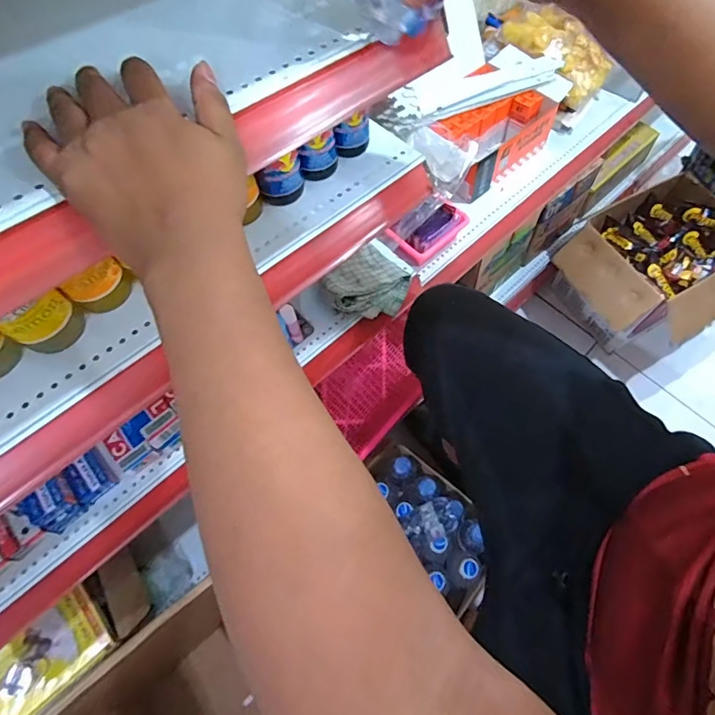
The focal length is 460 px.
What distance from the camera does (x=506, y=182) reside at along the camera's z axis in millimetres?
887

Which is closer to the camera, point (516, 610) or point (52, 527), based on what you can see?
point (516, 610)

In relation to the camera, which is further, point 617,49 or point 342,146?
point 342,146

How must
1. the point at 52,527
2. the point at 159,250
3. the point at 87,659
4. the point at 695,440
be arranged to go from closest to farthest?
the point at 159,250
the point at 695,440
the point at 52,527
the point at 87,659

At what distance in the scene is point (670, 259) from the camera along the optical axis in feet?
3.299

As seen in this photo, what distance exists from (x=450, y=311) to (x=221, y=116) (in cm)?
37.7

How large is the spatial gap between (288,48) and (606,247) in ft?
2.795

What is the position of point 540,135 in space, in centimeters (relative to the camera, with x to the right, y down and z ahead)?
(38.0, -46.0, 87.7)

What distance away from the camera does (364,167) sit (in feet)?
1.749

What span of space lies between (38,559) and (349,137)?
2.006 feet

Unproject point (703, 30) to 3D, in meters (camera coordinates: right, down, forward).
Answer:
(0.252, -0.237, 0.287)

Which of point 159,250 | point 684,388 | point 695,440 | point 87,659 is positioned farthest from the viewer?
point 684,388

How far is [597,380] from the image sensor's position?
0.546m

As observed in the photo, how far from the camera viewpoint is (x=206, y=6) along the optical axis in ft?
1.234

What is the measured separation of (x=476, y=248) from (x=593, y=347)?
0.516 metres

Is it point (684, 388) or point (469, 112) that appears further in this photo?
point (684, 388)

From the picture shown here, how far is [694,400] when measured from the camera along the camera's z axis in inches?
42.65

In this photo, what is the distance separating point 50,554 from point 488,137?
971 mm

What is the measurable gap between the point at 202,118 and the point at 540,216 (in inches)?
33.22

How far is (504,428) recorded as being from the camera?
556 mm

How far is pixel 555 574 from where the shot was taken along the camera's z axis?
46.1cm

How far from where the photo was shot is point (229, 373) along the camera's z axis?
238 mm

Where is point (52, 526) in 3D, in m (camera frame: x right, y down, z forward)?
(-0.351, 0.193, 0.609)
